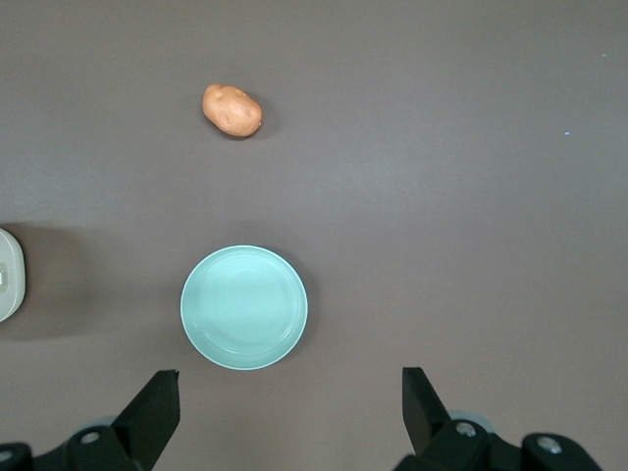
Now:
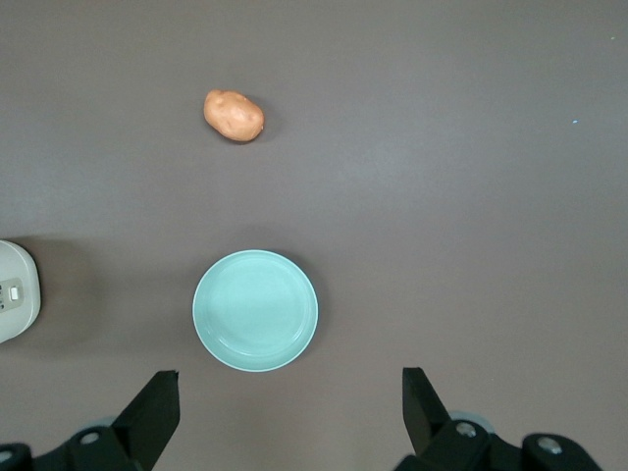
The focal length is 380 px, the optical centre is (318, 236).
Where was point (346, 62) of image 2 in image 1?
[346, 64]
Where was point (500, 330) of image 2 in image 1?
[490, 337]
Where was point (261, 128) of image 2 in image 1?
[259, 124]
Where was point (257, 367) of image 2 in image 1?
[243, 365]
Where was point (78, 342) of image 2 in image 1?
[61, 334]
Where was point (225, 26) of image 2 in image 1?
[228, 23]
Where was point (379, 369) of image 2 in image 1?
[367, 372]
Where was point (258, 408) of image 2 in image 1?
[242, 409]
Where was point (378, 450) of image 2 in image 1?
[363, 457]
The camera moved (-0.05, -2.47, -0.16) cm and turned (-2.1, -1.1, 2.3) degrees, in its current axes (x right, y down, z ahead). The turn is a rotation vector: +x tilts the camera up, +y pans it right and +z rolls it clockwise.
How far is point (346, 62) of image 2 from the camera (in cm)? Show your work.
Match in image 1: (346, 64)
Lens distortion: small
Corrected for the turn = (346, 64) rotated by (2.1, 1.1, -2.3) degrees = (347, 46)
Shift in y = 46 - 62 = -16 px
Pixels from centre = 46 - 236 = -190 px
Depth = (focal length * move down - pixels from centre * move ahead) / shift = (380 * (-2.47) - (-190) * (-0.16)) / (-16) = (-938.6 - 30.4) / (-16) = -969 / (-16) = 60.6 cm
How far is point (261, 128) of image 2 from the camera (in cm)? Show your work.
Match in image 1: (259, 124)
Lens distortion: small
Corrected for the turn = (259, 124) rotated by (2.1, 1.1, -2.3) degrees = (261, 111)
Shift in y = 111 - 128 = -17 px
Pixels from centre = 111 - 236 = -125 px
Depth = (focal length * move down - pixels from centre * move ahead) / shift = (380 * (-2.47) - (-125) * (-0.16)) / (-17) = (-938.6 - 20) / (-17) = -958.6 / (-17) = 56.4 cm
